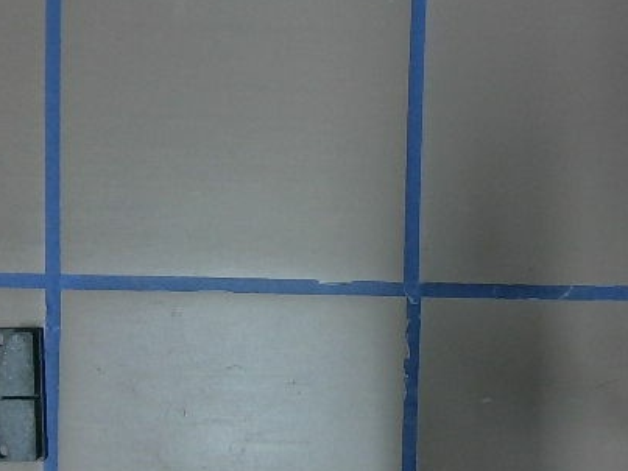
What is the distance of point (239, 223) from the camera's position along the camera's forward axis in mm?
489

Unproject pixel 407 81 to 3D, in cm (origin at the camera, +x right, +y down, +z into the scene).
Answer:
(6.2, -10.2, 47.6)

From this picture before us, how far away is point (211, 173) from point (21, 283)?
146 millimetres

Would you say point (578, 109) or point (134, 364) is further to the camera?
point (134, 364)

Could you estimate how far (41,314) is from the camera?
1.649 ft

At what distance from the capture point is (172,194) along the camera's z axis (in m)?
0.492

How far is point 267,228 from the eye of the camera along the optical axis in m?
0.488

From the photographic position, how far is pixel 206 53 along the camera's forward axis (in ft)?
1.599

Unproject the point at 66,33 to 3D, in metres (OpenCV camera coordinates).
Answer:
(-0.162, -0.133, 0.495)

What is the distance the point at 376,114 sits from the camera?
479 mm

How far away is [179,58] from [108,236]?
0.127m

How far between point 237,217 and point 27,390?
180 millimetres

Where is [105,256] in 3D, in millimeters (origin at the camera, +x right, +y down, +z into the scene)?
(-138, 14, 498)

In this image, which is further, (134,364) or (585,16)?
(134,364)

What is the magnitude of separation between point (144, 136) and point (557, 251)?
286 millimetres

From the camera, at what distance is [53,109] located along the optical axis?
497 millimetres

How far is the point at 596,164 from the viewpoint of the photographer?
1.532ft

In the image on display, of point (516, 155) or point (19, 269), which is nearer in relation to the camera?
point (516, 155)

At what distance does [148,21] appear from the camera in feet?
1.607

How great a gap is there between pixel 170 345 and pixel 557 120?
0.299 m

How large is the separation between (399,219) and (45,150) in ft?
0.783
